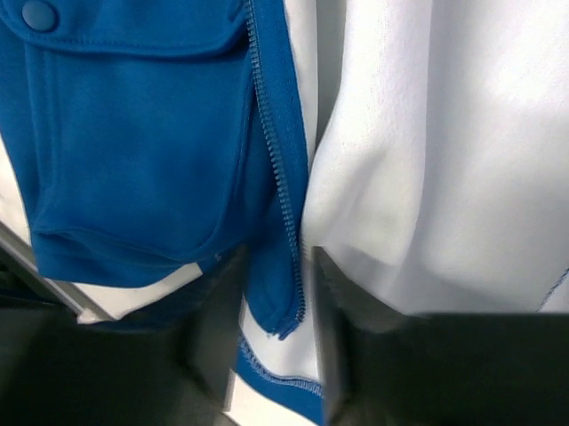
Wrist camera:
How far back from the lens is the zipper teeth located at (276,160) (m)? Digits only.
0.140
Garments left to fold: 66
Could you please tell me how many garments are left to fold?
66 garments
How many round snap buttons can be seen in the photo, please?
One round snap button can be seen.
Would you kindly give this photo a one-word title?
Jacket
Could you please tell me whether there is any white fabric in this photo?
Yes, there is.
